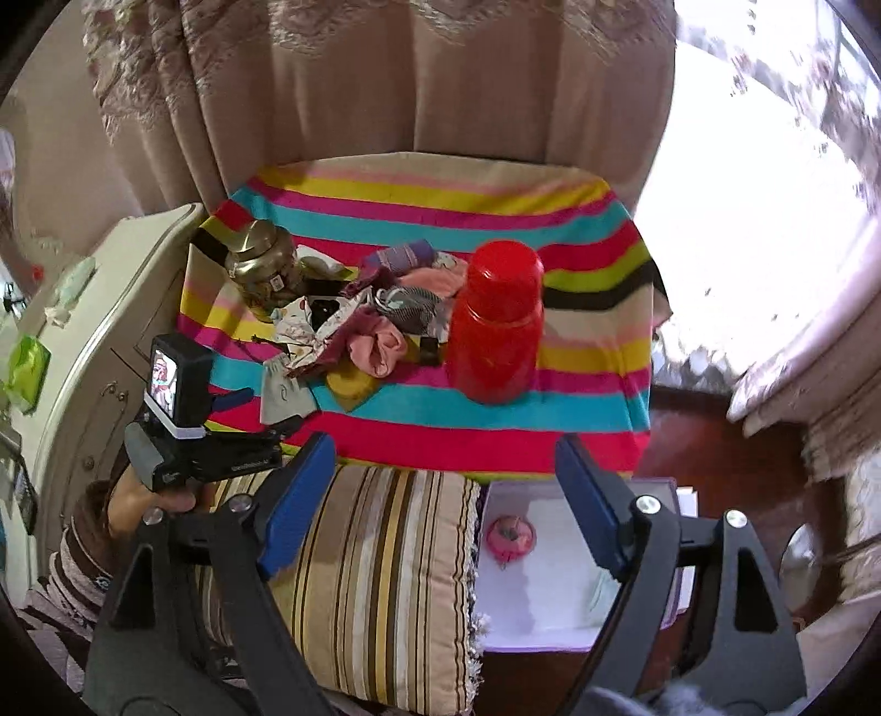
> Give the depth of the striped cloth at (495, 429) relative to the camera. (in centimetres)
approx. 47.7 cm
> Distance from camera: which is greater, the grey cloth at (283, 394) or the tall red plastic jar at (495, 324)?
the grey cloth
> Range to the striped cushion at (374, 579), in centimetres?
approx. 29.4 cm
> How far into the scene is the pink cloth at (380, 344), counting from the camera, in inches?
approx. 20.2 in
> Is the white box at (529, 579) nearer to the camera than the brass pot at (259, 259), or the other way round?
the white box
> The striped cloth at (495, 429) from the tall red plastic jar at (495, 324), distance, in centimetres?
approx. 17.5 cm
